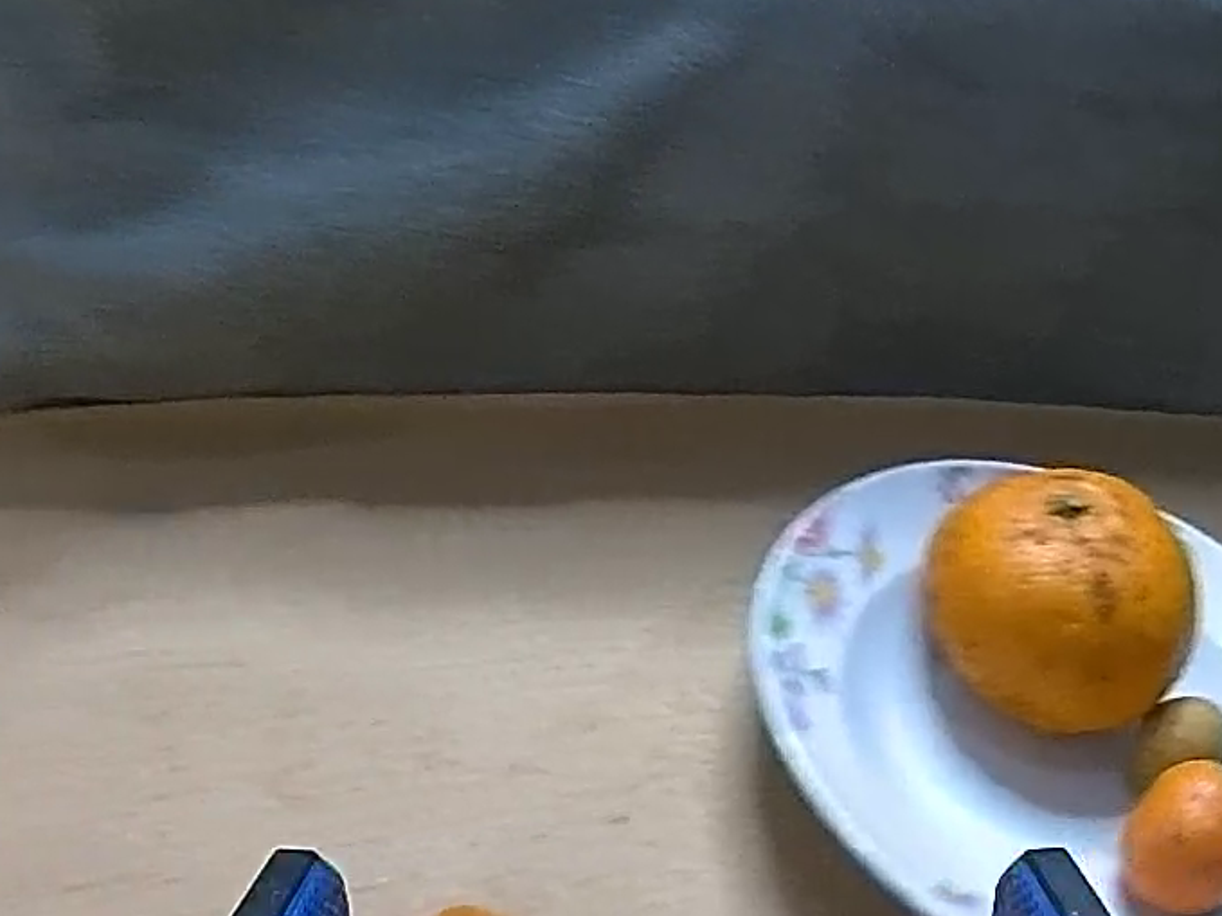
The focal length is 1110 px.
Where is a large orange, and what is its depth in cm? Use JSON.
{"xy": [1057, 585], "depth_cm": 24.8}
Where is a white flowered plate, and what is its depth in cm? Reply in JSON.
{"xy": [918, 780], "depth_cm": 25.9}
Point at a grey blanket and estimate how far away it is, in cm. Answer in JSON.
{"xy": [548, 65], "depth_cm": 25.5}
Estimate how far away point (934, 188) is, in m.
0.305
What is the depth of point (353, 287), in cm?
27.3
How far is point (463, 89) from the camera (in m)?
0.255
